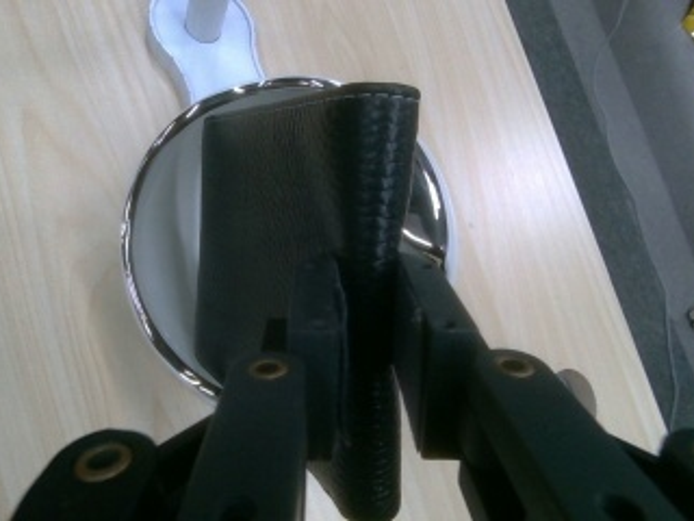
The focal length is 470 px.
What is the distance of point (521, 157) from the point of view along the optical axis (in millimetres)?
359

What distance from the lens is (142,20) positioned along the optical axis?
0.255 metres

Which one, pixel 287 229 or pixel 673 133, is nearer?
pixel 287 229

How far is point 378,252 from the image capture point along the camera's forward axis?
9.8 cm

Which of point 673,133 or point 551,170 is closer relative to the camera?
point 551,170

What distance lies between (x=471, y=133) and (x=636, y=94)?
1.690 m

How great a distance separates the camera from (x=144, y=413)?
218 mm

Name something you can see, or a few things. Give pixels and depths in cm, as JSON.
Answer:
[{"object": "black wallet", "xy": [304, 205], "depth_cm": 11.4}]

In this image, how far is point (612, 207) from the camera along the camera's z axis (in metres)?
1.518

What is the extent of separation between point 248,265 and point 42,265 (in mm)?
124

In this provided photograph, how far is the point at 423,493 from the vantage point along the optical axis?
274 mm

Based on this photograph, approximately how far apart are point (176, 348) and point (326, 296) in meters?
0.104

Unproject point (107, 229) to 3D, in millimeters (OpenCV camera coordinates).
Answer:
(-120, -16, 226)

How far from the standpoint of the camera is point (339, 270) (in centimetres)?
10.0

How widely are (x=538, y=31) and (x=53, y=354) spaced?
169.8 cm

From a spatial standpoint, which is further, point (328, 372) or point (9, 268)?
point (9, 268)

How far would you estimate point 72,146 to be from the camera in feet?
0.744

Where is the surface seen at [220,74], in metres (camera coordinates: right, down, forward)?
(-0.069, -0.101, 0.252)
